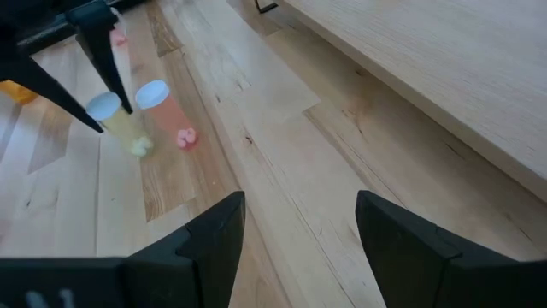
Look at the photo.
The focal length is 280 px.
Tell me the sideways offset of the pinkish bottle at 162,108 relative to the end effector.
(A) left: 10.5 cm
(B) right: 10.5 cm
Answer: A
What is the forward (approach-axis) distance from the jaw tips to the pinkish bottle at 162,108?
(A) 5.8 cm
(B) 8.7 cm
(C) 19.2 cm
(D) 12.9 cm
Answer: D
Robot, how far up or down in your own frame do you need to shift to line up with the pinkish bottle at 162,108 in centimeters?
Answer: up: 1.1 cm
